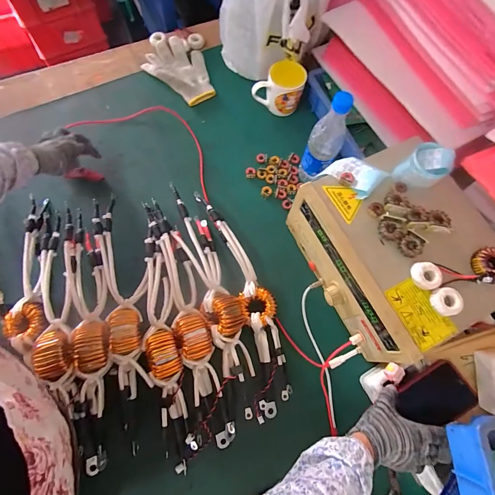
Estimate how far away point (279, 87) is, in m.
0.697
